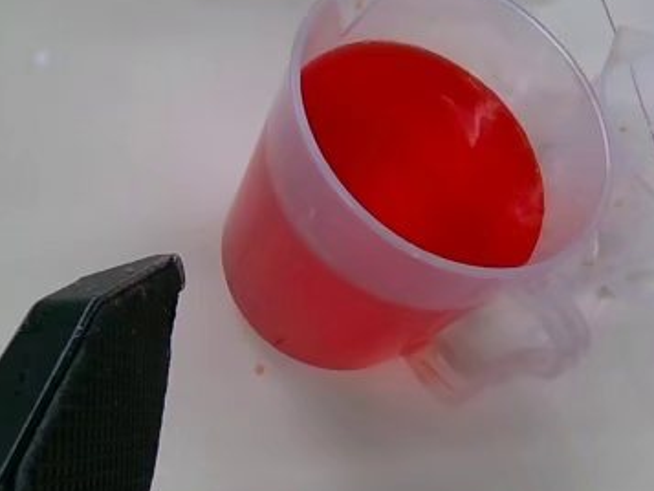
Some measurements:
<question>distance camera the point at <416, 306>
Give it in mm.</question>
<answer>It's roughly 190 millimeters from the lens.</answer>
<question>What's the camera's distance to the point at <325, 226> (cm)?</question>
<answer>The camera is 17.2 centimeters from the point at <325, 226>.</answer>
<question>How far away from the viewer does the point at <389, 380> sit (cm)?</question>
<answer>26.1 centimeters from the camera.</answer>
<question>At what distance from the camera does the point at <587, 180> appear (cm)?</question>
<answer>20.5 centimeters.</answer>
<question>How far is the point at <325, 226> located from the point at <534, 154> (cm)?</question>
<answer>Close to 8.2 centimeters.</answer>
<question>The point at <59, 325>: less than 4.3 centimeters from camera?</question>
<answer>Nope</answer>
